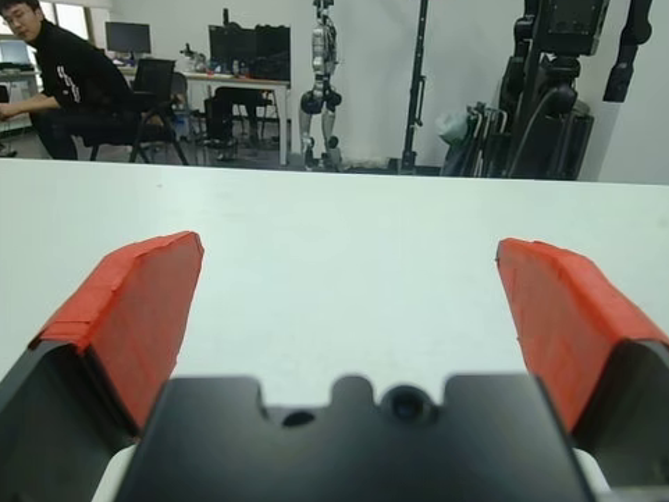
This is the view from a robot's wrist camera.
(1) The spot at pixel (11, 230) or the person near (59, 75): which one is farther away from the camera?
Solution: Measured from the camera, the farther of the spot at pixel (11, 230) and the person near (59, 75) is the person near (59, 75).
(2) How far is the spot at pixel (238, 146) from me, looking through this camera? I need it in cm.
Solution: The spot at pixel (238, 146) lies at roughly 391.6 cm from the camera.
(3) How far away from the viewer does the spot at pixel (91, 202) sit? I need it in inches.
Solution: The distance from the camera to the spot at pixel (91, 202) is 19.6 in.
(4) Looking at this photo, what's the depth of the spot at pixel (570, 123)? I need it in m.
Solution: The distance between the lens and the spot at pixel (570, 123) is 2.085 m.
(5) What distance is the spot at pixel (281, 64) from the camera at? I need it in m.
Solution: In camera coordinates, the spot at pixel (281, 64) has a depth of 3.453 m.
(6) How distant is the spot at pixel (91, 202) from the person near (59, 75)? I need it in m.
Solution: The distance of the person near (59, 75) from the spot at pixel (91, 202) is about 2.347 m.
